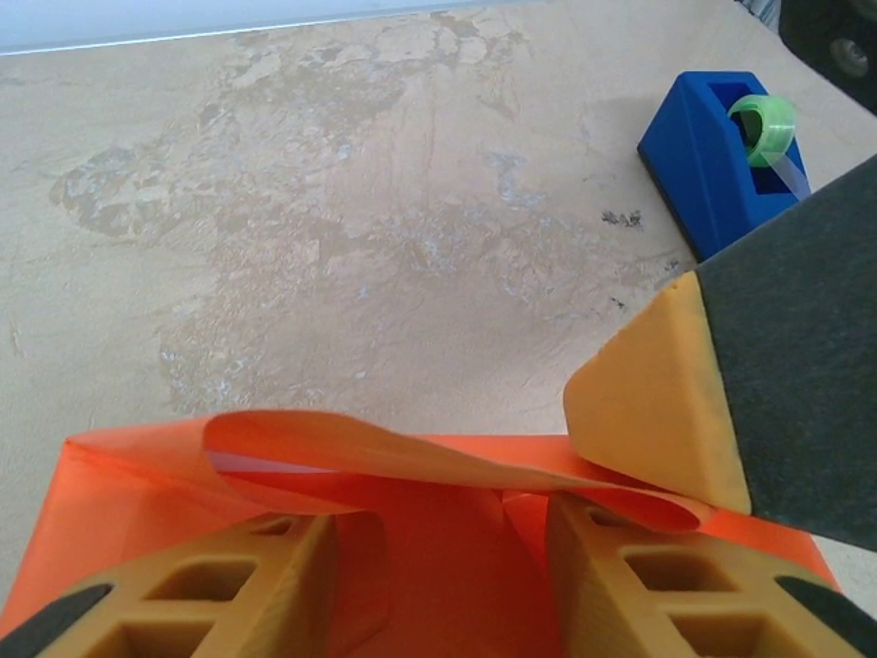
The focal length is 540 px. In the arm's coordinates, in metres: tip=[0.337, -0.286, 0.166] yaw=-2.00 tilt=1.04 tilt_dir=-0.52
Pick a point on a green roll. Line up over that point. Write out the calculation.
Green roll: at (761, 122)
Going straight down, the gripper lands at: (379, 606)
Gap right in the picture ≈ 0.213 m
Gap up in the picture ≈ 0.260 m
Picture right, in the arm's axes = (cos(yaw), sin(yaw)) = (cos(-2.00), sin(-2.00)) = (-0.416, -0.909)
Picture up, in the arm's axes = (-sin(yaw), cos(yaw)) = (0.909, -0.416)
Move = gap right × picture right + gap up × picture up = 0.213 × (-0.416, -0.909) + 0.260 × (0.909, -0.416) = (0.148, -0.302) m
New position = tip + move = (0.337, -0.286) + (0.148, -0.302) = (0.485, -0.588) m
Length of the move = √(0.148² + (-0.302)²) = 0.336 m
Lined up before the move (within 0.02 m)? 0.336 ≥ 0.02, so no
